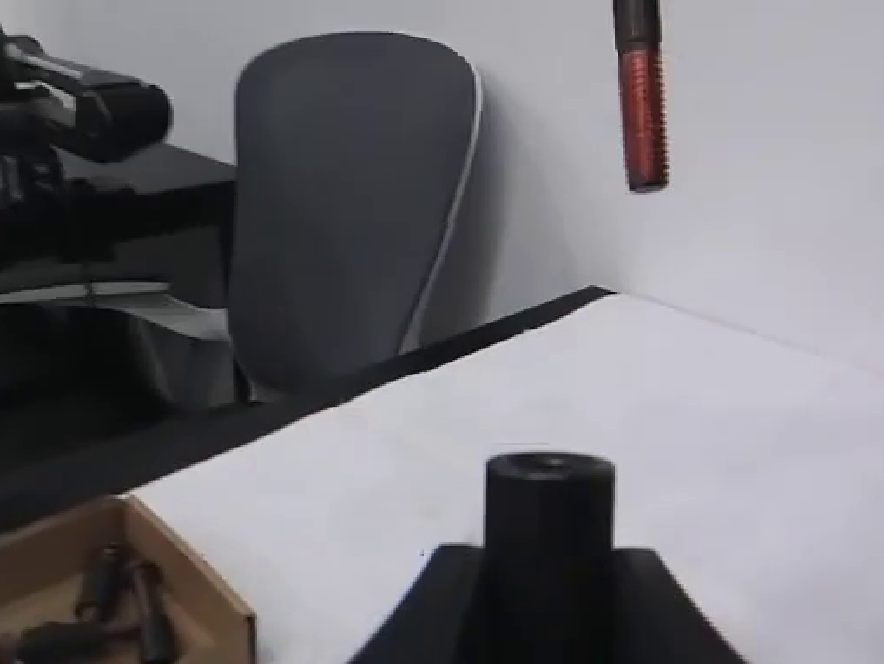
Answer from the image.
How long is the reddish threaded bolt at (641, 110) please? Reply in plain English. Around 0.028 m long.
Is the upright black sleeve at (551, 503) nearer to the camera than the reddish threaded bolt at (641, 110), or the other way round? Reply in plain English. Looks like the upright black sleeve.
